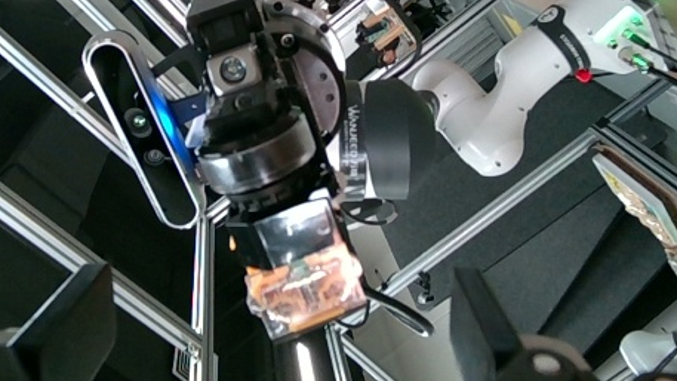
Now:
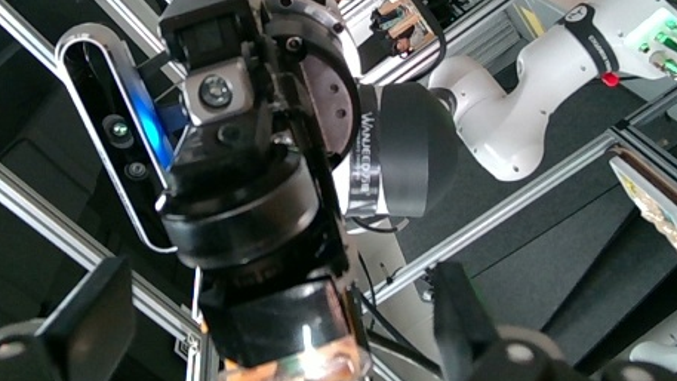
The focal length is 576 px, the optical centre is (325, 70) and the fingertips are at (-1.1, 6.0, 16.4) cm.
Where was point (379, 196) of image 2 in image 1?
[367, 181]
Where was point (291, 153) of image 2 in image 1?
[293, 110]
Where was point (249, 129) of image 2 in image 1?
[261, 95]
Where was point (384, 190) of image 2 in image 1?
[371, 175]
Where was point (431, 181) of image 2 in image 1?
[413, 166]
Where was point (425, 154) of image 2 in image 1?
[407, 140]
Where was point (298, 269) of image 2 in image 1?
[303, 193]
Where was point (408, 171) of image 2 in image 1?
[391, 156]
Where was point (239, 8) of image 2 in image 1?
[247, 6]
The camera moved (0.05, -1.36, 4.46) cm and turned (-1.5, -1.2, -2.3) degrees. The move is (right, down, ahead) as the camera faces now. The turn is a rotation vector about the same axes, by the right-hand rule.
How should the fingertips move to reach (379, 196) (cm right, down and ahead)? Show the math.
Same point in image 1: (367, 181)
Lens distortion: small
Corrected for the turn = (367, 181) rotated by (1.5, 1.2, 2.3) degrees = (375, 167)
Shift in y = 167 - 196 = -29 px
Pixels from centre = 167 - 70 = 97 px
Depth = (focal length * move down - pixels from centre * move ahead) / shift = (576 * (-1.36) - 97 * 4.46) / (-29) = (-783.36 - 432.62) / (-29) = -1215.98 / (-29) = 41.9 cm
Right of the camera = (x - centre x) * depth / focal length = (379 - 325) * 41.9 / 576 = 3.9 cm
Down from the camera = (y - centre y) * depth / focal length = (196 - 70) * 41.9 / 576 = 9.2 cm
From the fingertips = (right, down, depth) - fingertips = (3.9, 9.2, 41.9) - (-1.1, 6.0, 16.4) = (5.0, 3.2, 25.5) cm
Would closing now pinch that exact spot? no
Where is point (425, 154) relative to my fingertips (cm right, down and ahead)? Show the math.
Same point in image 1: (407, 140)
Lens distortion: small
Corrected for the turn = (407, 140) rotated by (1.5, 1.2, 2.3) degrees = (417, 128)
Shift in y = 128 - 154 = -26 px
Pixels from centre = 128 - 70 = 58 px
Depth = (focal length * move down - pixels from centre * move ahead) / shift = (576 * (-1.36) - 58 * 4.46) / (-26) = (-783.36 - 258.68) / (-26) = -1042.04 / (-26) = 40.1 cm
Right of the camera = (x - centre x) * depth / focal length = (425 - 325) * 40.1 / 576 = 7.0 cm
Down from the camera = (y - centre y) * depth / focal length = (154 - 70) * 40.1 / 576 = 5.8 cm
From the fingertips = (right, down, depth) - fingertips = (7.0, 5.8, 40.1) - (-1.1, 6.0, 16.4) = (8.1, -0.2, 23.7) cm
Would closing now pinch that exact spot? no
